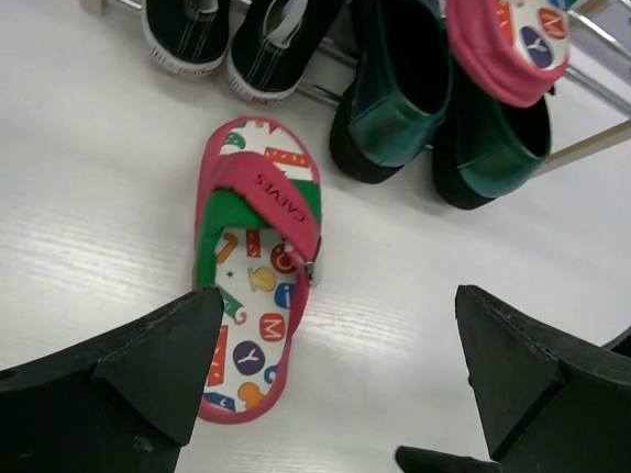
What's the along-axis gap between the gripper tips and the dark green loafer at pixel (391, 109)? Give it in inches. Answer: 8.2 in
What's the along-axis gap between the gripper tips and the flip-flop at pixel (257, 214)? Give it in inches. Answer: 5.2 in
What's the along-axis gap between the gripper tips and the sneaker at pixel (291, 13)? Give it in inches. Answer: 10.7 in
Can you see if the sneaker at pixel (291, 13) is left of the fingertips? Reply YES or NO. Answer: YES
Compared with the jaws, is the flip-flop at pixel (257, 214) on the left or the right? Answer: left
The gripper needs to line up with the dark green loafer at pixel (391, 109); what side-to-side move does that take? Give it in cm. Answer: right 3.5 cm
